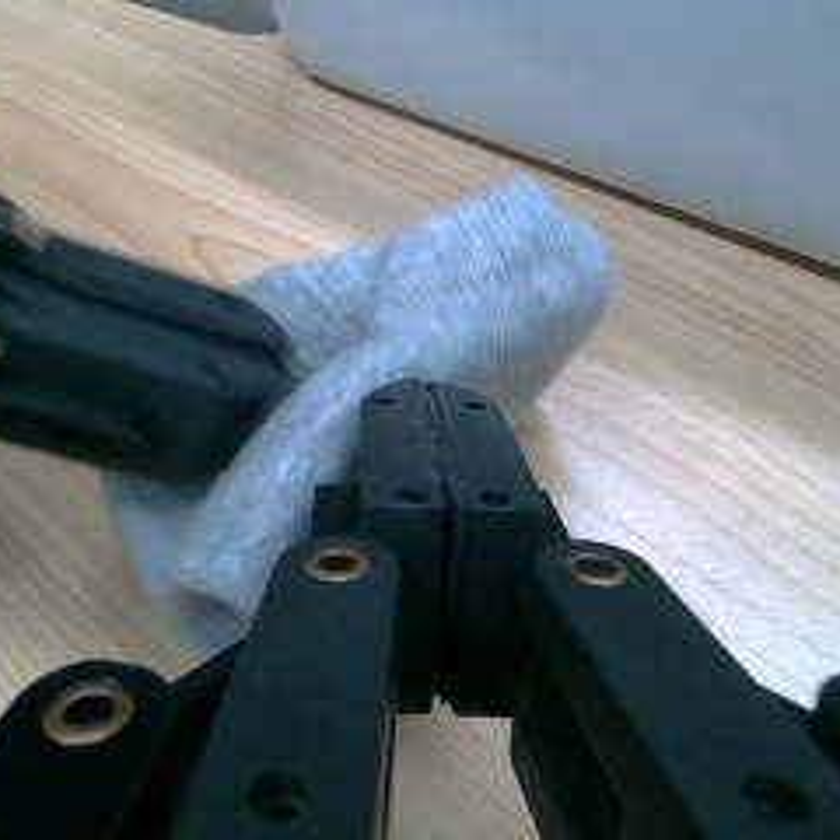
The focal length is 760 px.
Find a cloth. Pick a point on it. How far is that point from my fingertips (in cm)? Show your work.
Where the fingertips would meet: pixel (419, 464), depth: about 11.2 cm
Cloth: pixel (460, 306), depth: about 9.4 cm
Forward = object depth - fingertip depth = 9.4 - 11.2 = -1.8 cm
Right of the fingertips: about 0.4 cm
Down from the fingertips: about -2.0 cm
Total distance = sqrt(forward^2 + right^2 + down^2) = sqrt((-1.8)^2 + 0.4^2 + (-2.0)^2) = 2.7 cm
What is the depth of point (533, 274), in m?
0.10
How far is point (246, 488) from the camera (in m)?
0.09
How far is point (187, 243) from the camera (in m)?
0.19
